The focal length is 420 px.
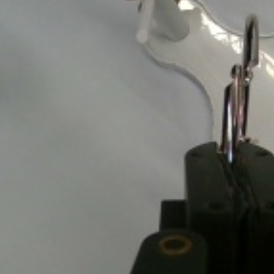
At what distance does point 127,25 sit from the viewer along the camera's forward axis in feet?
1.19

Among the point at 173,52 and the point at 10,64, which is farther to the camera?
the point at 10,64

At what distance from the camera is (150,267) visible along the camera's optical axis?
65 mm

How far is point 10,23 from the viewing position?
41.0 cm

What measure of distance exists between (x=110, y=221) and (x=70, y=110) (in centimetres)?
10.3

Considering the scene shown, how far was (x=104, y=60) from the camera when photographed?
0.37m

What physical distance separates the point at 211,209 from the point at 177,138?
254 millimetres

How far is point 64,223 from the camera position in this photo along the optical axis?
0.36m

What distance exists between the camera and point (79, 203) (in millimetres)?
355

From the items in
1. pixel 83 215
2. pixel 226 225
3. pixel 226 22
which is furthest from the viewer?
pixel 83 215

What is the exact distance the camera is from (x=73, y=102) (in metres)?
0.37

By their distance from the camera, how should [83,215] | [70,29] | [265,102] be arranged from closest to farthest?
[265,102] → [83,215] → [70,29]

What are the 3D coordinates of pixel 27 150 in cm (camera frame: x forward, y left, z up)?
(38.3, 9.5, -1.2)

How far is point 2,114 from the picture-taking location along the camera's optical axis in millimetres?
398

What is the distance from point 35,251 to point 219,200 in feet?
1.03

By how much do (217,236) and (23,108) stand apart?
13.25 inches

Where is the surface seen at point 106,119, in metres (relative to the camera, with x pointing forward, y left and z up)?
(0.357, 0.025, 0.014)

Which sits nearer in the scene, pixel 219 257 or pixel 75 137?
pixel 219 257

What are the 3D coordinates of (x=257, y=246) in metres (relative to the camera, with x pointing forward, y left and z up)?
(0.076, -0.023, -0.021)

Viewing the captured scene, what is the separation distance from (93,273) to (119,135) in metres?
0.12

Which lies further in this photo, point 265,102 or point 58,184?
point 58,184

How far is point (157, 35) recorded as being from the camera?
34.0 centimetres

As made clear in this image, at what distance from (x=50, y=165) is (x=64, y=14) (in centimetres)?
13.7
